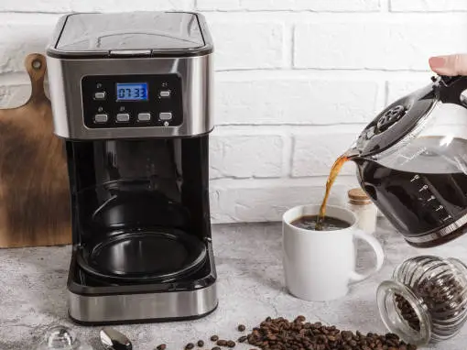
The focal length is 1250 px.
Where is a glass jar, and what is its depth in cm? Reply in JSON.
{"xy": [427, 299], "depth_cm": 142.5}
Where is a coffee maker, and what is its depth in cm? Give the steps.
Pixel: (135, 163)
Endpoints: (129, 15), (146, 320)
Span in pixels = √((146 − 129)² + (320 − 15)²) = 305 px
Actual span ≈ 35.6 cm
Depth = focal length × actual span ÷ span in pixels = 1250 × 35.6 ÷ 305 = 145.9 cm
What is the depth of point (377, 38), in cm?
170.1
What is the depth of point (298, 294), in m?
1.529
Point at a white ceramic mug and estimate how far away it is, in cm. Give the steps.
Pixel: (323, 255)
Endpoints: (284, 257), (383, 253)
Span in pixels = √((383 − 284)² + (257 − 253)²) = 99 px
Actual span ≈ 11.9 cm
Depth = focal length × actual span ÷ span in pixels = 1250 × 11.9 ÷ 99 = 150.3 cm
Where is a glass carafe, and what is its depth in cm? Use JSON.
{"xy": [437, 162], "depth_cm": 136.3}
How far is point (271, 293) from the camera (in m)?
1.545
